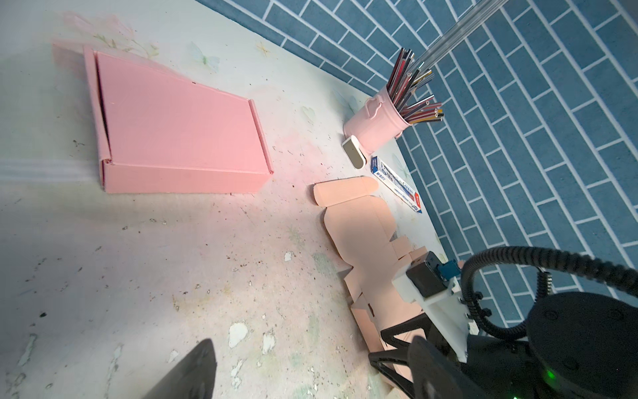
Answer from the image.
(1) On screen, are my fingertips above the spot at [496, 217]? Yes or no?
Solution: no
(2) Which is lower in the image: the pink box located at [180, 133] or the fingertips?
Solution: the fingertips
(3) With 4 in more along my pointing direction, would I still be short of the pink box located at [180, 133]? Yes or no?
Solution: yes
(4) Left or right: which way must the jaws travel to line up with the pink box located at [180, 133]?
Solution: left
